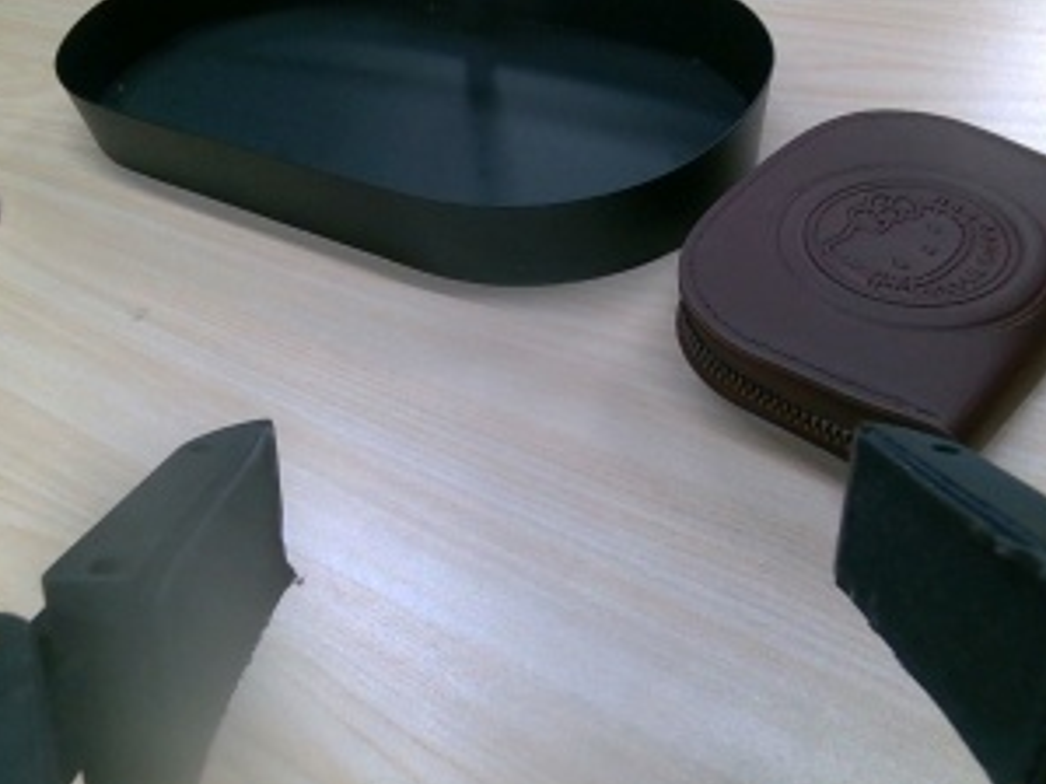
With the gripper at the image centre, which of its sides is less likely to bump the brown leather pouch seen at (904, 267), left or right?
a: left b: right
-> a
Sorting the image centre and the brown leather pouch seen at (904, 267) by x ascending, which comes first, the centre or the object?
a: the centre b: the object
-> a
